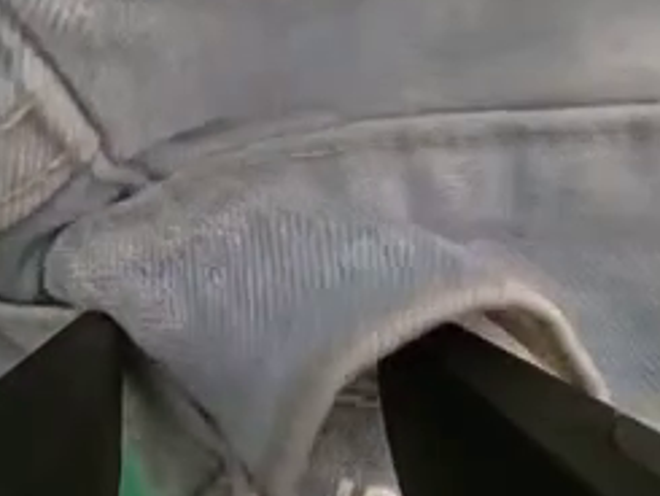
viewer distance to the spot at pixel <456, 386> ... 89 millimeters
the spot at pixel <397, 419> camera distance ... 102 millimeters
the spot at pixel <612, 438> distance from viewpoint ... 78 millimeters
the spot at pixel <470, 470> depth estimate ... 86 millimeters
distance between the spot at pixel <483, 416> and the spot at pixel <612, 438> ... 11 millimeters
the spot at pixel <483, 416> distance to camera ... 83 millimeters
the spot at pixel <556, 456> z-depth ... 74 millimeters
